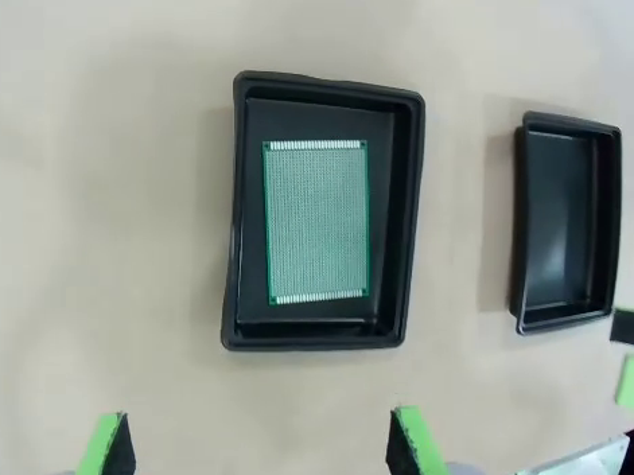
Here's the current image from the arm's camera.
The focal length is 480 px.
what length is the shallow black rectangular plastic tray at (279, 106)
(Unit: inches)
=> About 7.5 inches.
